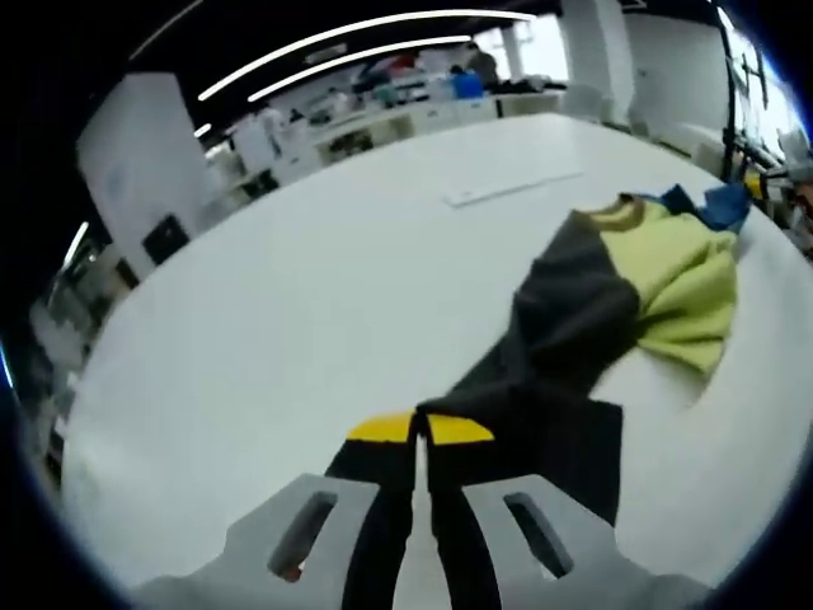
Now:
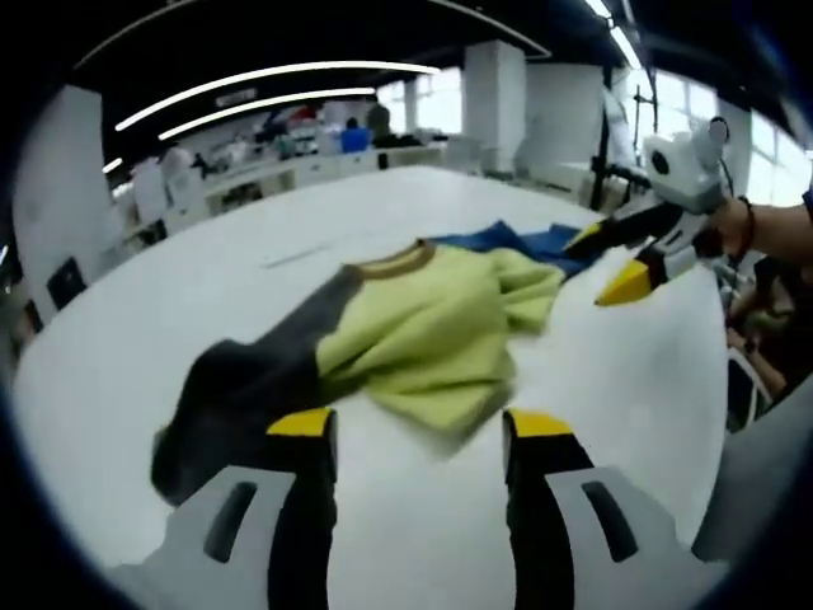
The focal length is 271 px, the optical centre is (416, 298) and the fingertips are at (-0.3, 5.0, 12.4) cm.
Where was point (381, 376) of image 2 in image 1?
[653, 324]
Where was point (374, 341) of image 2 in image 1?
[658, 291]
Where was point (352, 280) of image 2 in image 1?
[590, 230]
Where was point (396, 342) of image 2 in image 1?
[675, 293]
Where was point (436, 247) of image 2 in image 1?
[644, 203]
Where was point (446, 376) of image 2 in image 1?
[705, 328]
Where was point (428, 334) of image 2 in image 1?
[698, 290]
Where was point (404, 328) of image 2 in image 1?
[678, 281]
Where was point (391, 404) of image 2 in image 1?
[660, 350]
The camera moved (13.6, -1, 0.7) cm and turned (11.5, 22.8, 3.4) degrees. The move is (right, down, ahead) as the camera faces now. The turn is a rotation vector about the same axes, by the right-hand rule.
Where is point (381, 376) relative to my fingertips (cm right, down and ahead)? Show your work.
In image 1: (653, 324)
Lens distortion: too large to triangulate
Depth ≈ 18.6 cm
Right of the camera ≈ -2.5 cm
Down from the camera ≈ 5.6 cm
From the fingertips = (right, down, depth) - fingertips = (-2.5, 5.6, 18.6) - (-0.3, 5.0, 12.4) = (-2.2, 0.6, 6.2) cm
Between the fingers? no
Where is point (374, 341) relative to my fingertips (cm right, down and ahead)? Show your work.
In image 1: (658, 291)
Lens distortion: too large to triangulate
Depth ≈ 18.4 cm
Right of the camera = (x - centre x) * depth / focal length = (374 - 416) * 18.4 / 271 = -2.9 cm
Down from the camera = (y - centre y) * depth / focal length = (341 - 298) * 18.4 / 271 = 2.9 cm
From the fingertips = (right, down, depth) - fingertips = (-2.9, 2.9, 18.4) - (-0.3, 5.0, 12.4) = (-2.6, -2.1, 6.0) cm
Between the fingers? no
